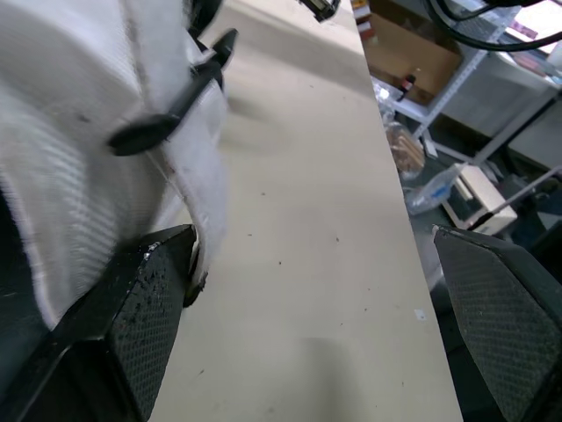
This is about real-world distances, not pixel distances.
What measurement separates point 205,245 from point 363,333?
0.079 meters

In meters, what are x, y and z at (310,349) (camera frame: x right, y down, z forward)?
(0.010, 0.049, 0.122)

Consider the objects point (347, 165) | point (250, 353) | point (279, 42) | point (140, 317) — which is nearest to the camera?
point (140, 317)

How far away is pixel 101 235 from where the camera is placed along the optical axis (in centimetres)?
6.7

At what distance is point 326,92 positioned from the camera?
24.5 centimetres

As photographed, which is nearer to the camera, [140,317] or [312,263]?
[140,317]

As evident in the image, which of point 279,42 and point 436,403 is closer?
point 436,403

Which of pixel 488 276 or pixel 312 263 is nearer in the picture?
pixel 488 276

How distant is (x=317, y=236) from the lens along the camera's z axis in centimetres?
15.8

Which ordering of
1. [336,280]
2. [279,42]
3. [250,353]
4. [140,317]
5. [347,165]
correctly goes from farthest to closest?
[279,42]
[347,165]
[336,280]
[250,353]
[140,317]

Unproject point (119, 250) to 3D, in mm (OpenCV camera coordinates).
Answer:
(-34, 8, 73)

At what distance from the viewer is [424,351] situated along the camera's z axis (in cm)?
13.9

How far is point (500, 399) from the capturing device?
0.071 meters

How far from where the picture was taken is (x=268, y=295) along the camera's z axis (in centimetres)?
12.9

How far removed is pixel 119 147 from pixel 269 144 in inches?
4.92

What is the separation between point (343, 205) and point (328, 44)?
18.8cm

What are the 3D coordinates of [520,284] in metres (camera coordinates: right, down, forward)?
(0.046, 0.014, 0.065)

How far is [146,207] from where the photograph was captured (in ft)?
0.274

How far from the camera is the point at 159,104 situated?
69mm

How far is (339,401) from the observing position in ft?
0.375

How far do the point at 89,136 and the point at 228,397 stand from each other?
0.080 m

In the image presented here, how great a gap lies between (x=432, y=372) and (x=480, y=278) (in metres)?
0.075

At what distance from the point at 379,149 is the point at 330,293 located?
12.1 centimetres
